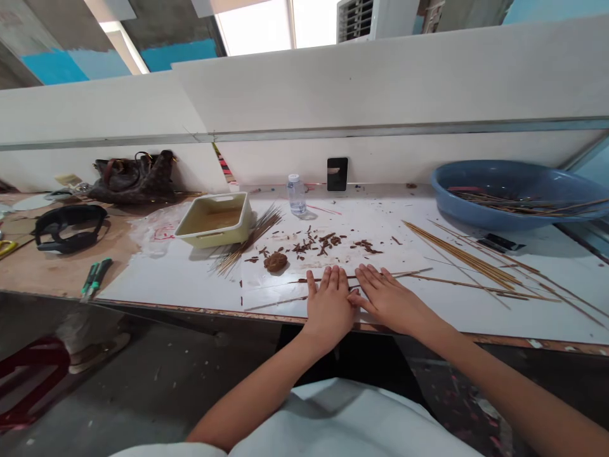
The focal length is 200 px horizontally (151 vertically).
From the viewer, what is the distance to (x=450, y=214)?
2.082 feet

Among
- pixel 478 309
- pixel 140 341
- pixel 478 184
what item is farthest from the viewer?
pixel 140 341

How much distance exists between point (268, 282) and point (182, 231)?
39.0 centimetres

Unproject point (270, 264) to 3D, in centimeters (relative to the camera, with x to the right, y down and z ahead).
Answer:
(-8.5, 12.0, 48.5)

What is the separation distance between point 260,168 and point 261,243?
1.572 feet

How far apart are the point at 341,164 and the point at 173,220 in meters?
0.642

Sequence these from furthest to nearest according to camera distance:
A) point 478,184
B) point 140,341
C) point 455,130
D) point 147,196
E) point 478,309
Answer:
1. point 140,341
2. point 147,196
3. point 478,184
4. point 455,130
5. point 478,309

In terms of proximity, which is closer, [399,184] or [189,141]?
[189,141]

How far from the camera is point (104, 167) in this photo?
0.851m

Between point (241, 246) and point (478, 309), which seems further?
point (241, 246)

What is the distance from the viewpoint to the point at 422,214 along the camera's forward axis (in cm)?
65.4

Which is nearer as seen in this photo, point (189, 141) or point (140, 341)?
point (189, 141)

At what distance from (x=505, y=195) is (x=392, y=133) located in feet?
1.595

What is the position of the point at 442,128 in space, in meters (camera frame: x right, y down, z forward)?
(0.405, -0.391, 0.575)

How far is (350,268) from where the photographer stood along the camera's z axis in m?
0.488

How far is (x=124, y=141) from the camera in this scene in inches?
29.15

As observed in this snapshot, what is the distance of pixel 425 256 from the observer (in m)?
0.504

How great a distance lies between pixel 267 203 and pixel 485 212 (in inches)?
27.73

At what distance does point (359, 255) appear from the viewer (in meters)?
0.522

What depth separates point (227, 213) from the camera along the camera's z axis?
2.457ft

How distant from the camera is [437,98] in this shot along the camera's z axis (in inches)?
21.82

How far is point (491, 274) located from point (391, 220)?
0.968 ft

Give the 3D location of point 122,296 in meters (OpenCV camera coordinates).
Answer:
(-0.471, 0.233, 0.506)
